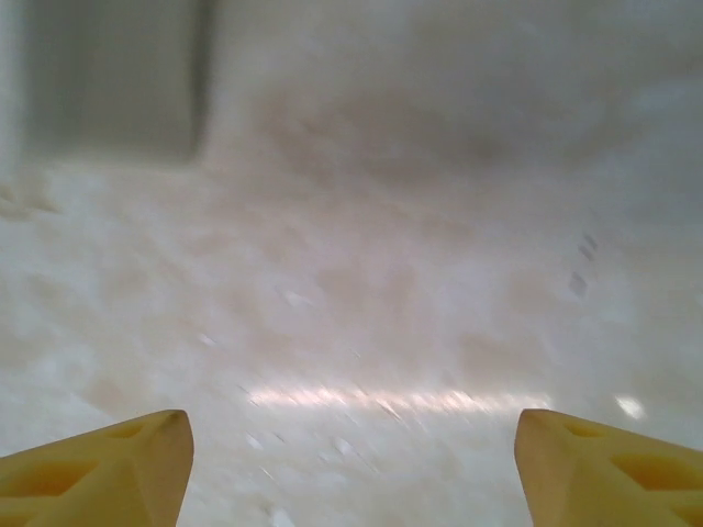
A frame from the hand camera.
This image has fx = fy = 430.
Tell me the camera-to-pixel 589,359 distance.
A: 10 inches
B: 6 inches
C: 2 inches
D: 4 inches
B
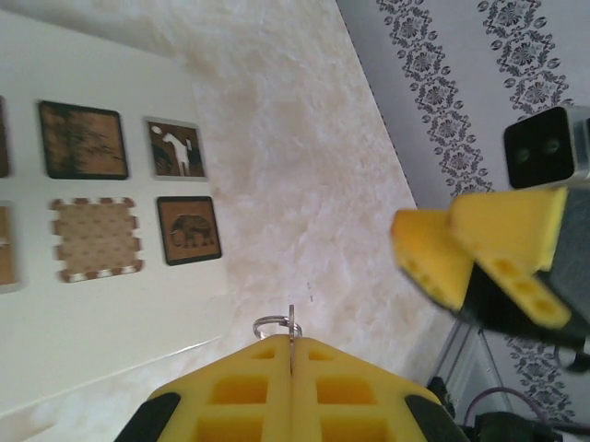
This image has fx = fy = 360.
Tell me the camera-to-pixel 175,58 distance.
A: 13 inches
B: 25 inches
A
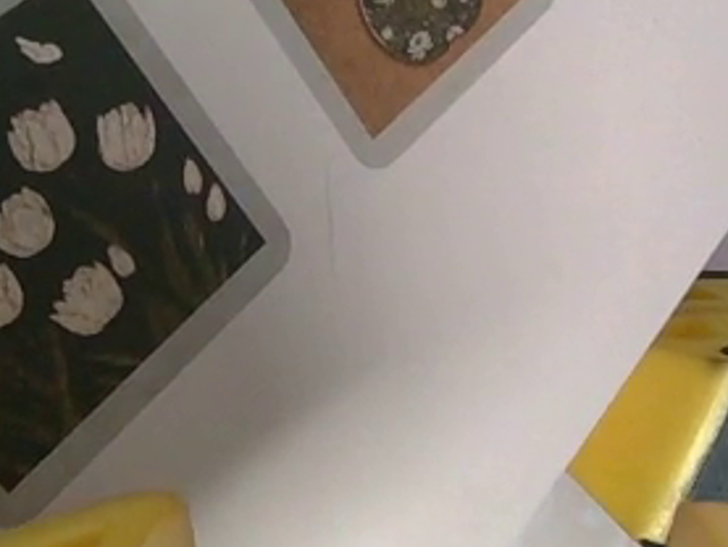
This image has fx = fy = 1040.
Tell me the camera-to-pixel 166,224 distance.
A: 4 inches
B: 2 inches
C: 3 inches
A
